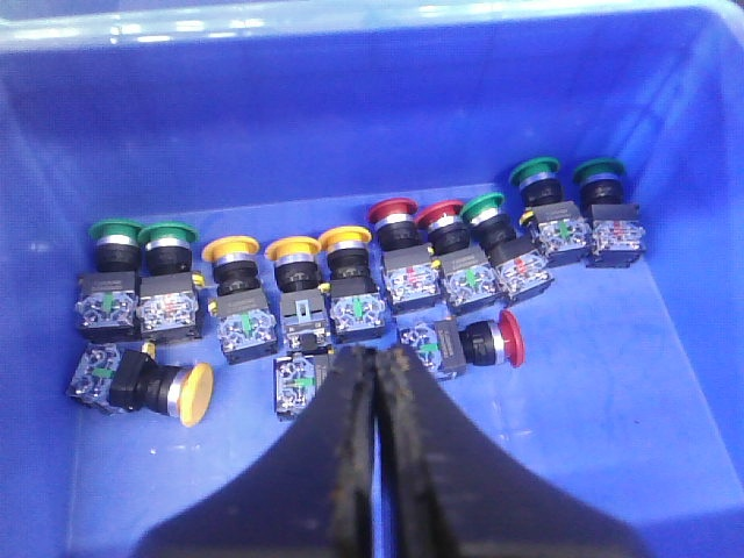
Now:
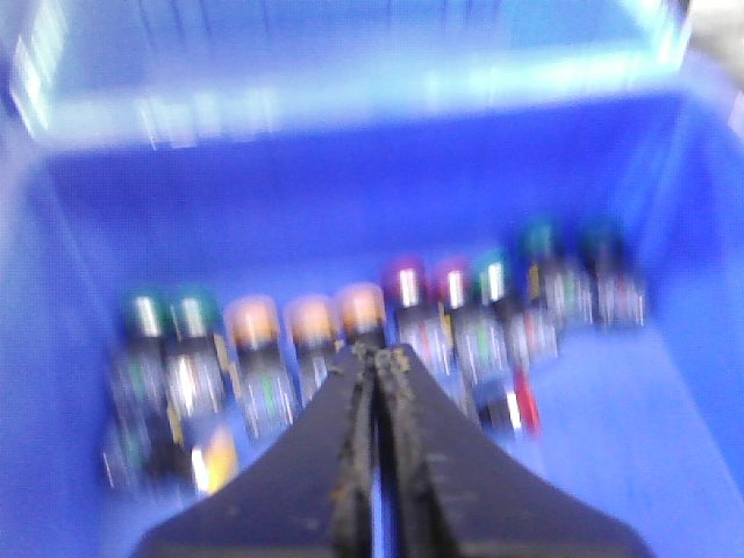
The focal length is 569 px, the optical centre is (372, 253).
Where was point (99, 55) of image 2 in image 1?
out of view
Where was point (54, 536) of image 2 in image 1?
[20, 464]
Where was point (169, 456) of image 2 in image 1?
[143, 384]
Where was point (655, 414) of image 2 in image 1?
[639, 349]
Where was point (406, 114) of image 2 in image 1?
[400, 19]
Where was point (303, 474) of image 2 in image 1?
on the gripper
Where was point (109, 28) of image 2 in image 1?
out of view
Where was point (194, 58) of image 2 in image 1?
out of view
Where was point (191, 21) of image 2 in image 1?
out of view
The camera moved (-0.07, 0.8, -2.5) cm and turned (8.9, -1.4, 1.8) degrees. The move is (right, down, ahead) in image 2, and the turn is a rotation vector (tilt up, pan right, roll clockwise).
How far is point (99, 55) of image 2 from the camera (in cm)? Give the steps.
In image 1: out of view, so can't triangulate
Depth ≈ 45.8 cm
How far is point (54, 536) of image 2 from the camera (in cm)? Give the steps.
In image 1: (20, 464)
Lens distortion: small
Without the rotation = (20, 464) rotated by (-8.9, 1.4, -1.8) degrees = (22, 579)
Parallax in y = 579 - 536 = 43 px
Pixels from centre = 579 - 253 = 326 px
Depth = (focal length · move down - pixels from centre · move ahead) / parallax = (569 · 0.8 - 326 · (-2.5)) / 43 = (455.2 - (-815)) / 43 = 1270.2 / 43 = 29.5 cm
